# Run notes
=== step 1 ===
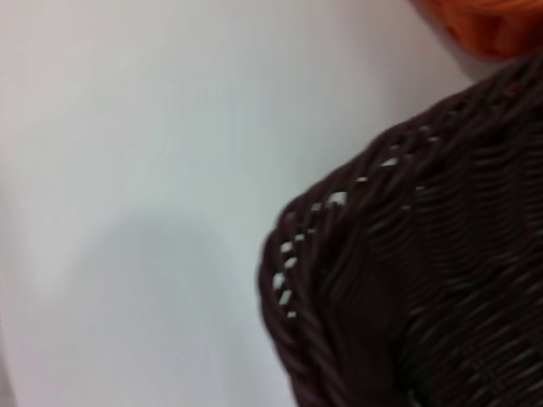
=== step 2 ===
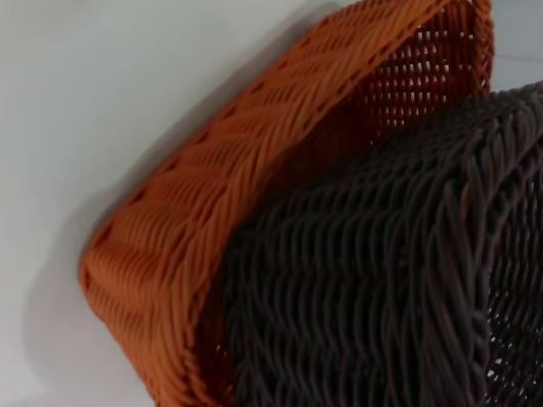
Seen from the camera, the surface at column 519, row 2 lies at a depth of 34.9 inches.
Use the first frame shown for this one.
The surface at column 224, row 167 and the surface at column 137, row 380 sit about 4.1 inches from each other.
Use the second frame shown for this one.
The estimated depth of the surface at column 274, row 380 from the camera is 8.7 inches.
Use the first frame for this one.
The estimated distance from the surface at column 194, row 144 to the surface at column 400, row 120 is 3.9 inches.
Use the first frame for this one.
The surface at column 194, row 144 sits 11.9 inches from the camera.
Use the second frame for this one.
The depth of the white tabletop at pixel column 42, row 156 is 9.8 inches.
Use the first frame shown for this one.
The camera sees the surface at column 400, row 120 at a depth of 11.5 inches.
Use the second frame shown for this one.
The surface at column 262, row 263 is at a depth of 8.6 inches.
